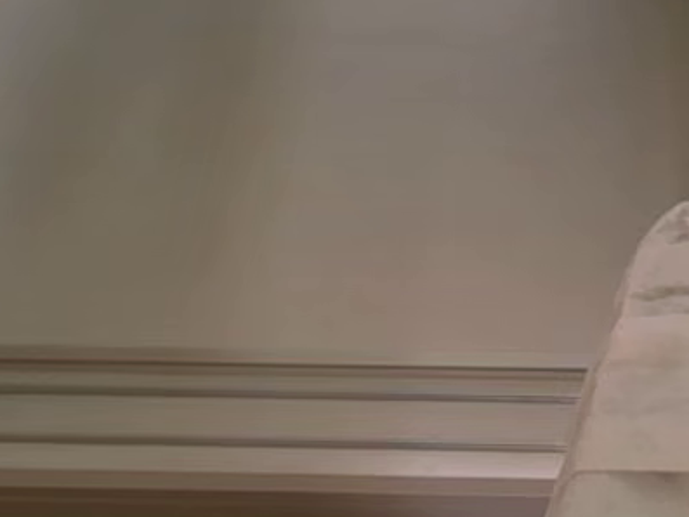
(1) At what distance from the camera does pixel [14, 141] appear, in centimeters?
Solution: 101.3
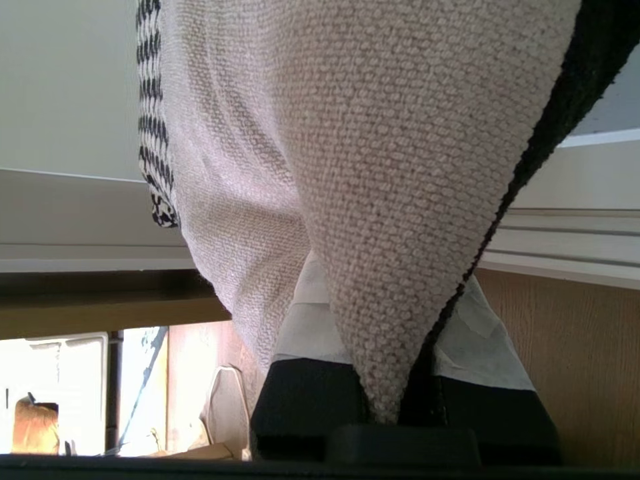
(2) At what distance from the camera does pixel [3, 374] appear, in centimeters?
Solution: 247.7
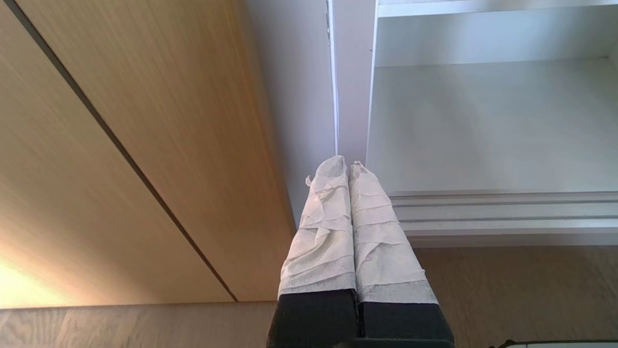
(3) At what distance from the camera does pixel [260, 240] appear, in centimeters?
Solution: 47.6
